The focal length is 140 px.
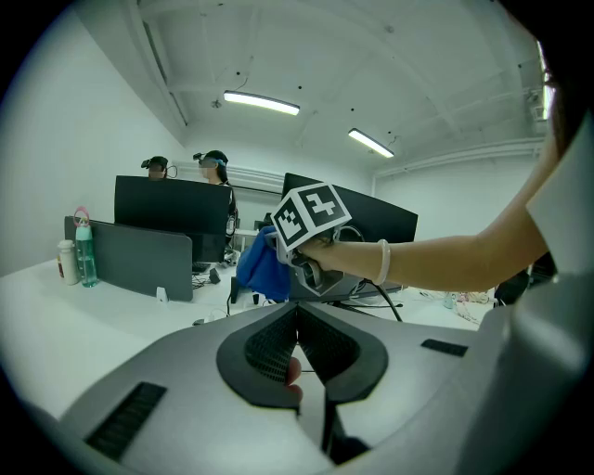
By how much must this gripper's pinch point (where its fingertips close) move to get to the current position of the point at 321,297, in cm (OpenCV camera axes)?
(7.6, 14.4, 30.9)

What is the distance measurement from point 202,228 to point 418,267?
71.2 cm

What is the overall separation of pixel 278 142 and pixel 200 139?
1836 mm

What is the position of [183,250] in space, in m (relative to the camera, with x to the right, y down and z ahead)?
(-0.363, 0.049, 0.384)

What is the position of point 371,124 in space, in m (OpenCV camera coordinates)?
(1.594, -2.305, 2.256)

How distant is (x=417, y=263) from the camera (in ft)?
0.458

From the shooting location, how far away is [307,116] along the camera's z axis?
2.323 m

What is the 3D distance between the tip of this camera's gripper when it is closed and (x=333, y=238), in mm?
124

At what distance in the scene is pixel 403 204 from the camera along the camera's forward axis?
9.460 ft

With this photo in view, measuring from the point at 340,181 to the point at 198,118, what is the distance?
3.827 meters

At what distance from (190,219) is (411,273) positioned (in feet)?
2.408

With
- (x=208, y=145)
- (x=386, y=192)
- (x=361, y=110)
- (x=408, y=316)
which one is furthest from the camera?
(x=386, y=192)

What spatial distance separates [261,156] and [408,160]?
3.495 meters

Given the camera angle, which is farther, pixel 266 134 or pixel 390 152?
pixel 266 134

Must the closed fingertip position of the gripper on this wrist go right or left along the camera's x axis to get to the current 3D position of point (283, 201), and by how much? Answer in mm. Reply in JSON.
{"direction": "left", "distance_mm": 23}

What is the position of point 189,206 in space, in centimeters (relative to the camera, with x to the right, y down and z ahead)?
(-46.2, -12.6, 52.5)

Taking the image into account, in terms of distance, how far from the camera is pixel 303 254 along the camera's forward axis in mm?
234

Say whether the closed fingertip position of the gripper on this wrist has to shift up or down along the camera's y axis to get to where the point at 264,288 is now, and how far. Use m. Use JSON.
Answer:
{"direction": "down", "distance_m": 0.056}

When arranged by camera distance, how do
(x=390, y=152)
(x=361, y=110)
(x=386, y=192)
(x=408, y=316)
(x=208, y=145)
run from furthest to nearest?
(x=386, y=192) → (x=208, y=145) → (x=390, y=152) → (x=361, y=110) → (x=408, y=316)

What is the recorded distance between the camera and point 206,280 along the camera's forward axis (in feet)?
1.993

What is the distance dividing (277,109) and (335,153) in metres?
2.124

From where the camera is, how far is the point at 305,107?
2088mm

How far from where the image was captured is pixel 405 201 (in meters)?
2.836

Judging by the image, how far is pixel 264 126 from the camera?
8.800 feet

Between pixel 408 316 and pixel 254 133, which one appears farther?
pixel 254 133

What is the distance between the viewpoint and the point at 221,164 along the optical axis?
0.965 meters

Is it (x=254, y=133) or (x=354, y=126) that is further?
(x=254, y=133)
